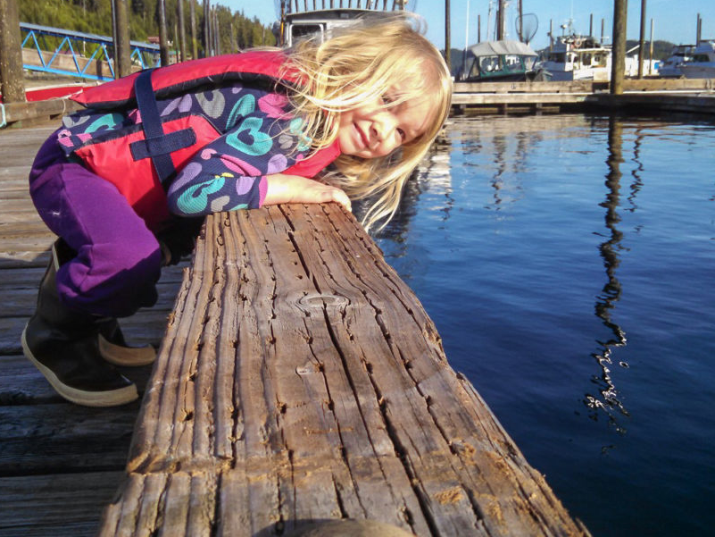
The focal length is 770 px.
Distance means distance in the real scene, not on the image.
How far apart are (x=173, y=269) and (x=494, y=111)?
2162 centimetres

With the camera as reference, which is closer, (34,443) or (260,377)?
(260,377)

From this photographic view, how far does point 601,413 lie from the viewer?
12.2ft

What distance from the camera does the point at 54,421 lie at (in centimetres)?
206

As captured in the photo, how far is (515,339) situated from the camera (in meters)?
4.69

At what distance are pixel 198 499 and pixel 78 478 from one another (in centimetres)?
106

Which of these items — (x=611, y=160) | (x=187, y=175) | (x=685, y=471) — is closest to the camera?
(x=187, y=175)

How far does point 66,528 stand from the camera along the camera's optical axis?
157cm

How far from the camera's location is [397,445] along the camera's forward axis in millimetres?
974

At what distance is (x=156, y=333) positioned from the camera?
9.21 ft

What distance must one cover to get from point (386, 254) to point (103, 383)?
5041mm

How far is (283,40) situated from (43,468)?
1540cm

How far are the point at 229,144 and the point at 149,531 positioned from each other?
148cm

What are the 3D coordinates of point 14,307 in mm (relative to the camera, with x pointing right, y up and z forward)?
(-1362, -156, 3025)

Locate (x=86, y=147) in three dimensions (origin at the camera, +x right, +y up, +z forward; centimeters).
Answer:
(-76, 34, 215)

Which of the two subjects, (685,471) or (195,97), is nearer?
(195,97)

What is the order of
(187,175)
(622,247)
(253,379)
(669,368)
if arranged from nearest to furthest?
(253,379) < (187,175) < (669,368) < (622,247)

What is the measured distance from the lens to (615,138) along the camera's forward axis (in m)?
15.7

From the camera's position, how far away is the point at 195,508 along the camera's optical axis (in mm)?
836

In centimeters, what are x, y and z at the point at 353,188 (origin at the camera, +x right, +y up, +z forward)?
(-2, 29, 281)

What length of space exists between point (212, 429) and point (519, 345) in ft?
12.4

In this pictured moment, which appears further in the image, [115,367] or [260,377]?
[115,367]

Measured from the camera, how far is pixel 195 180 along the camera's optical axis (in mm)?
2083
